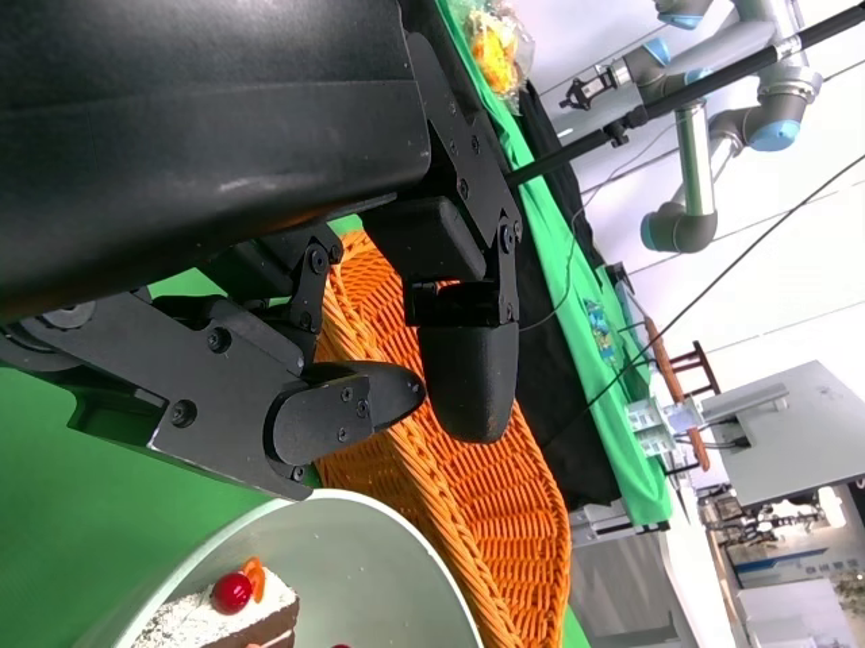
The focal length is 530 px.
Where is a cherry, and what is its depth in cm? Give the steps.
Location: (233, 590)
Edge pixels: (218, 580), (243, 605)
Apparent size = sqrt((243 - 218)**2 + (605 - 580)**2) = 35 px
Real size ~ 1.6 cm
Distance = focal length * real size / apparent size = 530 * 1.6 / 35 = 24.2 cm
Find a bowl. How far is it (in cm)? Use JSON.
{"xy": [373, 586], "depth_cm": 25.8}
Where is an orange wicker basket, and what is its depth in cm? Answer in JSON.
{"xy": [484, 502], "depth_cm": 46.4}
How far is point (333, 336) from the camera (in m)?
0.28
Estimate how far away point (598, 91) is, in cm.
149.7
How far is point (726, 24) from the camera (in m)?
1.44
